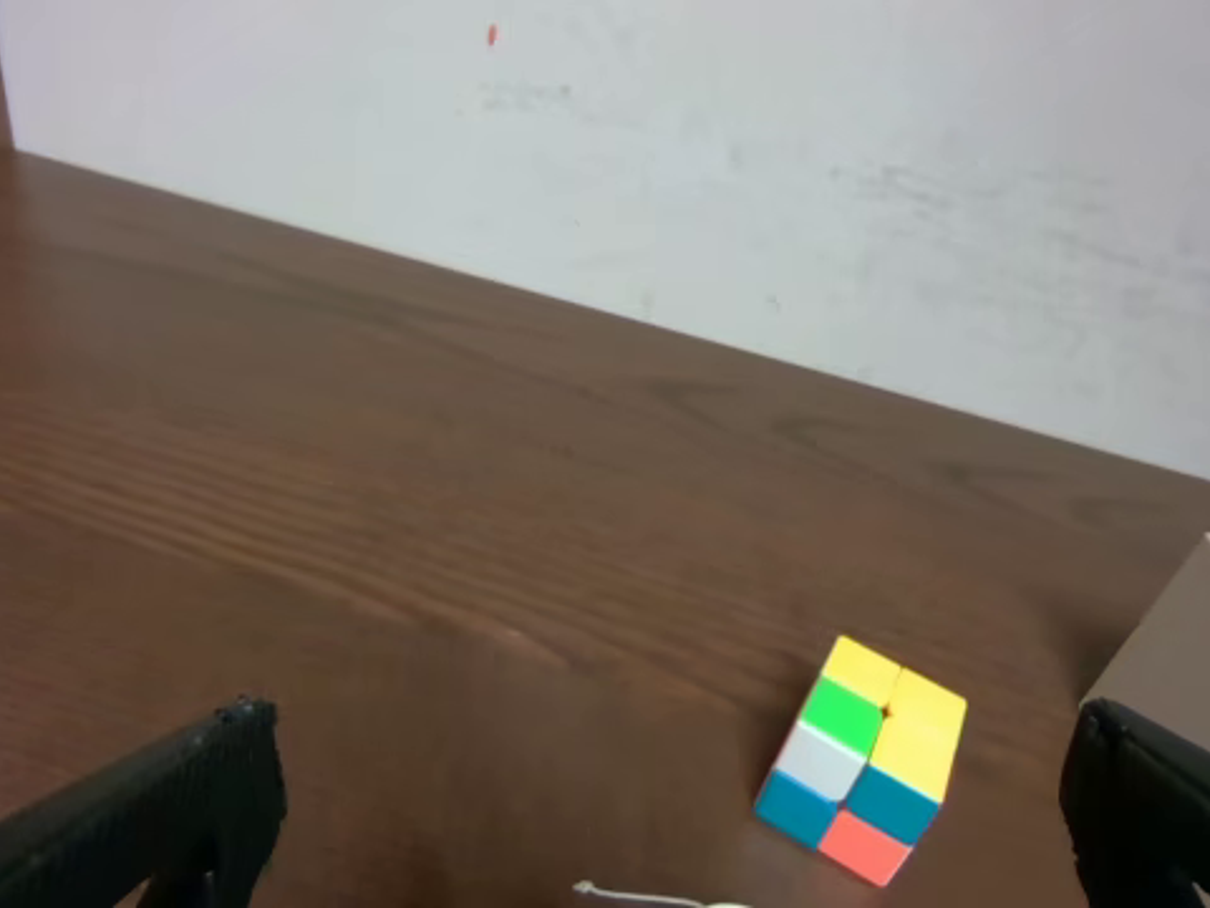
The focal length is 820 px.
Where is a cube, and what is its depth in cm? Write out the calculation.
Pixel: (853, 790)
Edge pixels: (821, 851), (914, 674)
Apparent span = sqrt((914 - 821)**2 + (851 - 674)**2) = 200 px
Physical span ~ 6.7 cm
Depth = focal length * physical span / apparent span = 820 * 6.7 / 200 = 27.5 cm
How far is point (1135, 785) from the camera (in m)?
0.081
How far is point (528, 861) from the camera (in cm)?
25.3
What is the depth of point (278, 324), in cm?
49.6
